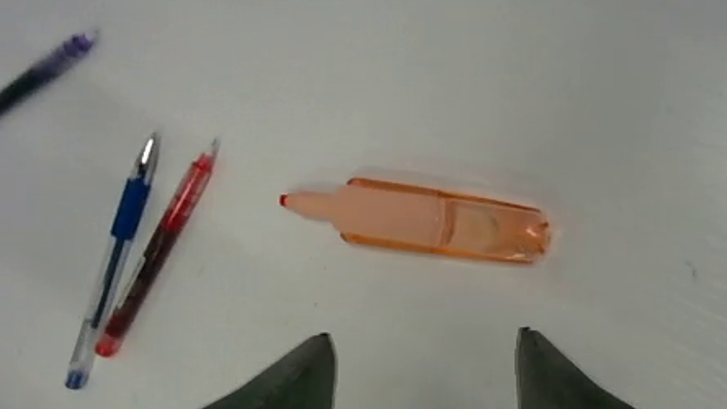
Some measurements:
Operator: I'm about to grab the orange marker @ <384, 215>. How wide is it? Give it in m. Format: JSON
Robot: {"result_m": 0.025}
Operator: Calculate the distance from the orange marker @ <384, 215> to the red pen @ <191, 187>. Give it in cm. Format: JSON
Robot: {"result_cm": 10.4}
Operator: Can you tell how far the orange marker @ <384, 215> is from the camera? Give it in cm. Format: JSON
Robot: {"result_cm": 24.9}
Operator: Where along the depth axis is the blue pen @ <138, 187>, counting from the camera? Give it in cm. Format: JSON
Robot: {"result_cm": 30.7}
